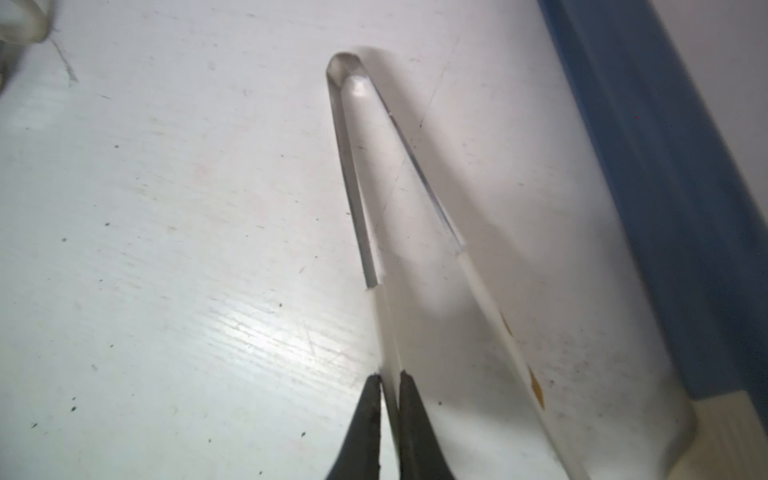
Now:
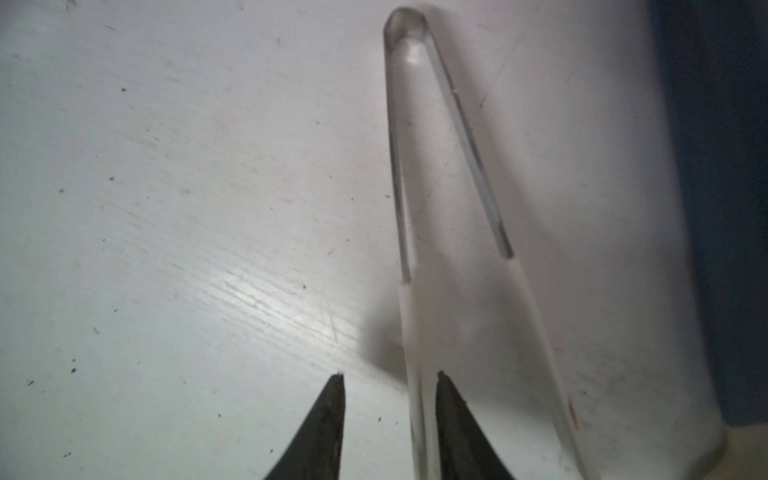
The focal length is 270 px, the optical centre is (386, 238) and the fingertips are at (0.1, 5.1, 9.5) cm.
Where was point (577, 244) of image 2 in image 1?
[523, 238]
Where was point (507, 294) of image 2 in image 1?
[465, 291]
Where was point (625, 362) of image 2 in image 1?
[586, 347]
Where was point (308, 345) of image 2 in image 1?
[288, 361]
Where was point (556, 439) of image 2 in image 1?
[538, 432]
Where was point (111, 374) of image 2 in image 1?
[108, 409]
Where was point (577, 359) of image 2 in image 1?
[541, 349]
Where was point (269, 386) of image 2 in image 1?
[254, 406]
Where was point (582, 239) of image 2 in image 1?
[527, 232]
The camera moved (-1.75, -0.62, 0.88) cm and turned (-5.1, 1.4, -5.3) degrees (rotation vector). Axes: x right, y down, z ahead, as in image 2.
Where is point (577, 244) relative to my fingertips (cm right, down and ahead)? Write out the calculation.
Same point in image 1: (523, 238)
Lens distortion: small
Corrected for the turn = (523, 238) rotated by (5.1, -1.4, 5.3) degrees = (516, 226)
Parallax in x = 516 - 577 = -61 px
Pixels from centre = 516 - 386 = 130 px
Depth = (focal length · move right - pixels from centre · move ahead) / parallax = (270 · (-1.75) - 130 · 0.88) / (-61) = (-472.5 - 114.4) / (-61) = -586.9 / (-61) = 9.6 cm
Right of the camera = (x - centre x) · depth / focal length = (577 - 386) · 9.6 / 270 = 6.8 cm
Down from the camera = (y - centre y) · depth / focal length = (244 - 238) · 9.6 / 270 = 0.2 cm
From the fingertips = (right, down, depth) - fingertips = (6.8, 0.2, 9.6) - (0.1, 5.1, 9.5) = (6.7, -4.9, 0.1) cm
Between the fingers? no
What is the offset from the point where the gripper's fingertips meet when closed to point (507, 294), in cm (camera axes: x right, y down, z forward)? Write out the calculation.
Same point in image 1: (465, 291)
Lens distortion: small
Corrected for the turn = (465, 291) rotated by (5.1, -1.4, 5.3) degrees = (453, 273)
Parallax in x = 453 - 507 = -54 px
Pixels from centre = 453 - 386 = 67 px
Depth = (focal length · move right - pixels from centre · move ahead) / parallax = (270 · (-1.75) - 67 · 0.88) / (-54) = (-472.5 - 58.96) / (-54) = -531.46 / (-54) = 9.8 cm
Right of the camera = (x - centre x) · depth / focal length = (507 - 386) · 9.8 / 270 = 4.4 cm
Down from the camera = (y - centre y) · depth / focal length = (294 - 238) · 9.8 / 270 = 2.0 cm
From the fingertips = (right, down, depth) - fingertips = (4.4, 2.0, 9.8) - (0.1, 5.1, 9.5) = (4.3, -3.1, 0.3) cm
Between the fingers? no
